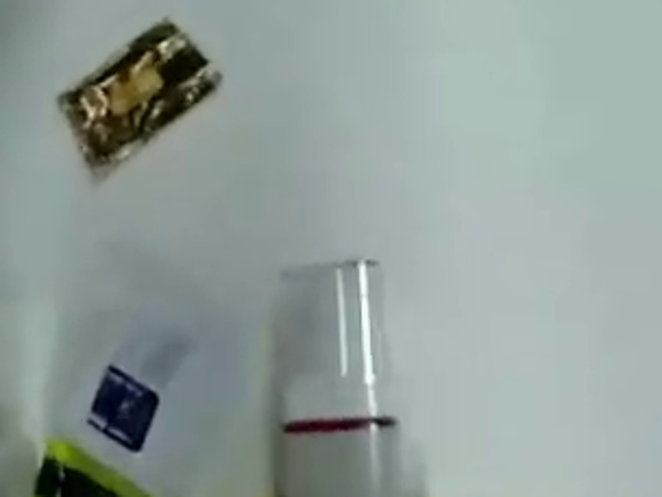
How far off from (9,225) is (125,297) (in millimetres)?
76

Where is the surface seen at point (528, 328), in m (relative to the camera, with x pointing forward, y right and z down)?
(0.129, 0.060, 0.023)

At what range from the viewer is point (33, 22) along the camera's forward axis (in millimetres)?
212

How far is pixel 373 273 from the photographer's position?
129mm

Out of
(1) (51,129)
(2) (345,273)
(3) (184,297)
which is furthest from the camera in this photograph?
(1) (51,129)

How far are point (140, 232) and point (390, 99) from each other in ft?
0.331

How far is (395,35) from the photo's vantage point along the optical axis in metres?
0.172

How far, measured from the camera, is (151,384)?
5.17 inches

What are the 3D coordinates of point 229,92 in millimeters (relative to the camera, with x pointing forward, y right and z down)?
(168, -39, -61)

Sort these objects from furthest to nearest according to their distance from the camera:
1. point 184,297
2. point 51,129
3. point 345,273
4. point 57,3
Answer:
point 57,3
point 51,129
point 184,297
point 345,273

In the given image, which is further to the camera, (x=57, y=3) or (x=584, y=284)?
(x=57, y=3)

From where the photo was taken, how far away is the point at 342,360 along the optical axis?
0.107m

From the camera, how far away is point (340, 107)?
161 millimetres

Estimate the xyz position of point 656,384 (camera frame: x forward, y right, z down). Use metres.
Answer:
(0.118, 0.107, 0.042)

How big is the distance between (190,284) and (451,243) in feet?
0.276

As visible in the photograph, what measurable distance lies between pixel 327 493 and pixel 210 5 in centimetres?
20.5

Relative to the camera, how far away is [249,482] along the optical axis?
12.1cm

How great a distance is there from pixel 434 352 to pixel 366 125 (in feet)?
0.266

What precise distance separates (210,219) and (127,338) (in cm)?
4.8

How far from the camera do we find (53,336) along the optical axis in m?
0.142

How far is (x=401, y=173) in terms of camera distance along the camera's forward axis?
150 millimetres

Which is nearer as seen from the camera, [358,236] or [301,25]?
[358,236]
